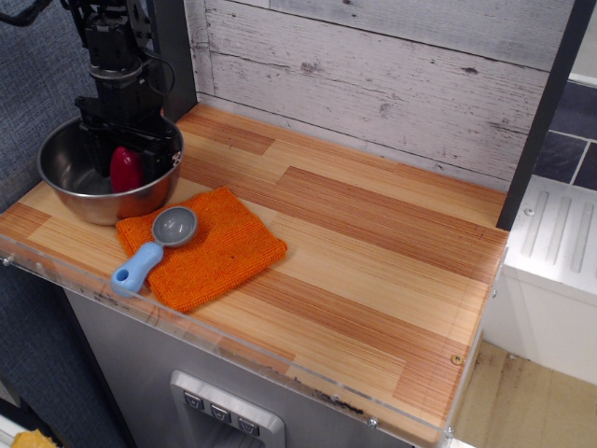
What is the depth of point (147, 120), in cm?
46.7
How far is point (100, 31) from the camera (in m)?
0.409
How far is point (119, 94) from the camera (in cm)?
43.9
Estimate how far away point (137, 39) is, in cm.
41.9
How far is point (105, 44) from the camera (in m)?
0.416
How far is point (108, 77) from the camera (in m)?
0.426
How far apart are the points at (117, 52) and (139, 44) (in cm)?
1.8
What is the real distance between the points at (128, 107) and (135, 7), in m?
0.078
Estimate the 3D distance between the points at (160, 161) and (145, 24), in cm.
10.7
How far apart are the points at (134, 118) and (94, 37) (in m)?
0.071
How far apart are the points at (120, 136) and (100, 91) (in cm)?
4.4
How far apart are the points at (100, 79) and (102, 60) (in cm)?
1.4
